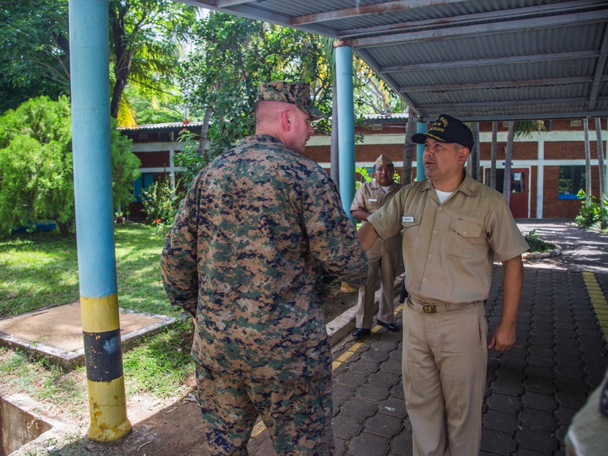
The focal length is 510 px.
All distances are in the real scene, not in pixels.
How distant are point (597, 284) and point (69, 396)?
7.99 m

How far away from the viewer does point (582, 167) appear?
2407 cm

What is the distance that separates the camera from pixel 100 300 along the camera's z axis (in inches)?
123

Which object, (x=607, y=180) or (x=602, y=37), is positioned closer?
(x=602, y=37)

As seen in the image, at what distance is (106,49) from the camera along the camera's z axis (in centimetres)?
310

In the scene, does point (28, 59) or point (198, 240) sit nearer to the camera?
point (198, 240)

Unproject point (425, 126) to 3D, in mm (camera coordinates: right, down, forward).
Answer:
(2233, -1867, 9384)

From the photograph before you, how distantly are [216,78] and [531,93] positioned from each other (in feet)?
14.8

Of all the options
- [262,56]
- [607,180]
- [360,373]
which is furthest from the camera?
[607,180]

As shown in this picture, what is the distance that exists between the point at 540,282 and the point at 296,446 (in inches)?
296

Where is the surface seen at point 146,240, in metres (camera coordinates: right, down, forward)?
(-4.34, 0.36, 13.97)

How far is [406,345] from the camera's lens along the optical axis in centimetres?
281

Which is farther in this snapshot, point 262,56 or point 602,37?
point 262,56

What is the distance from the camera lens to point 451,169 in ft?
9.11

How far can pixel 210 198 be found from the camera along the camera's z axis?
2.06 meters

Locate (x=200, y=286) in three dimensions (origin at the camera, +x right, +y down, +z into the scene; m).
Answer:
(-0.44, 0.25, 2.15)

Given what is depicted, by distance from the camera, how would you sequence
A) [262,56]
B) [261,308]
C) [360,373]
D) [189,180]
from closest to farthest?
[261,308] < [360,373] < [189,180] < [262,56]

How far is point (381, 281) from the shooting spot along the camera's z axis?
5483 millimetres

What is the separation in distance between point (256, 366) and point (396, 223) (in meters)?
1.33

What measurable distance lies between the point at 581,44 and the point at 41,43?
1431 cm

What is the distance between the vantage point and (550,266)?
10.2 m

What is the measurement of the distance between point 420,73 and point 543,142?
19900mm

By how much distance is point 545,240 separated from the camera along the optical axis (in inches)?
556
